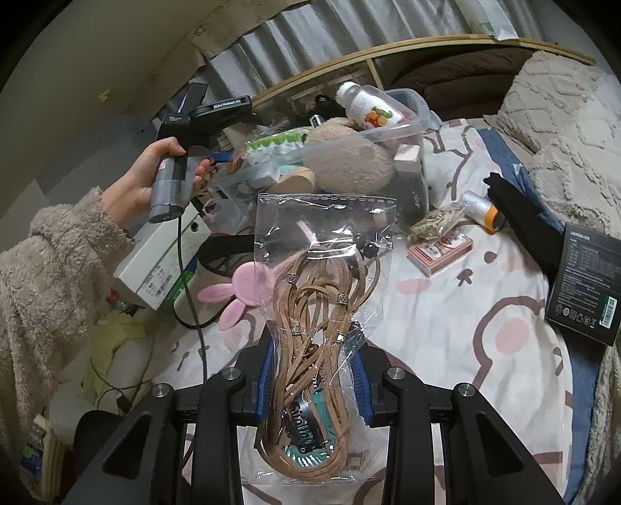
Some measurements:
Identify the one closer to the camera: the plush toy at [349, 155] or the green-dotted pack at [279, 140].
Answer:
plush toy
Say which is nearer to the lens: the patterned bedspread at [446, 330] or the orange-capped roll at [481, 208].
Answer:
patterned bedspread
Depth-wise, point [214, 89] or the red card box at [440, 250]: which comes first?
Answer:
red card box at [440, 250]
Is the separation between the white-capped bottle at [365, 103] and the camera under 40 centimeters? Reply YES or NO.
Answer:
YES
